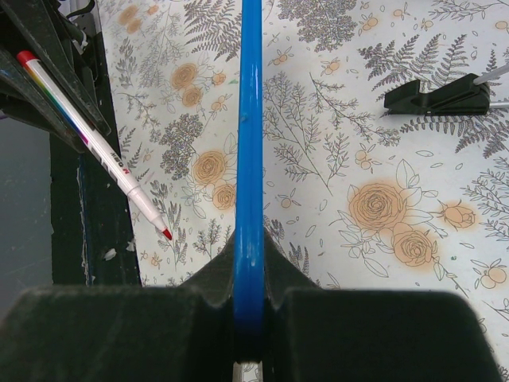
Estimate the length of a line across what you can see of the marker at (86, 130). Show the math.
Real size ≈ 13.4 cm
Opposite edges: (22, 51), (171, 237)
Size in pixels = √((171 − 22)² + (237 − 51)²) = 238 px
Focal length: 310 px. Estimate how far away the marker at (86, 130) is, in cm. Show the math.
Depth = focal length × real size / size in pixels = 310 × 13.4 / 238 = 17.5 cm
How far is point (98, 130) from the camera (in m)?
0.18
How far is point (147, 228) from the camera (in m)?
0.34
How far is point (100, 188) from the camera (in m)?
0.39
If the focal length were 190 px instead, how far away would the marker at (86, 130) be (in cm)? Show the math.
Depth = focal length × real size / size in pixels = 190 × 13.4 / 238 = 10.7 cm
